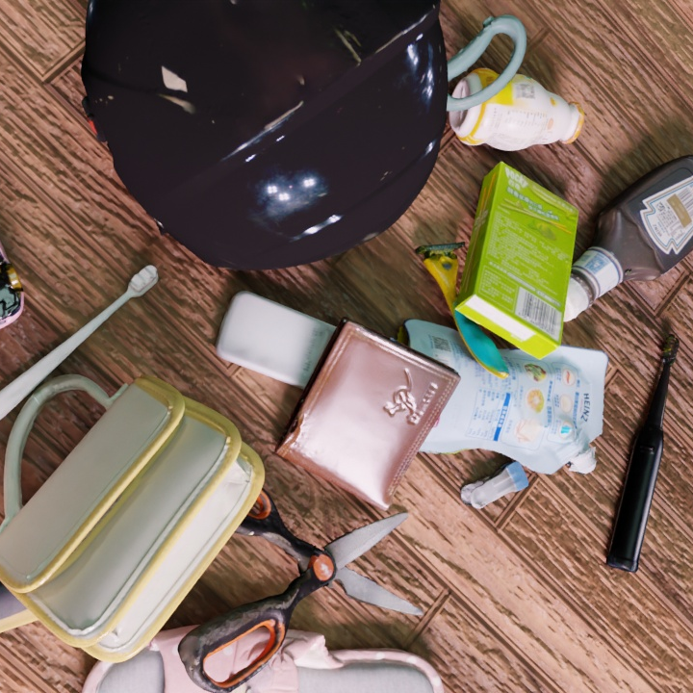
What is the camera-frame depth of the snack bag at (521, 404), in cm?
72.3
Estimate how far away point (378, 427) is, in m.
0.647
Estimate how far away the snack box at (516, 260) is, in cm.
71.9
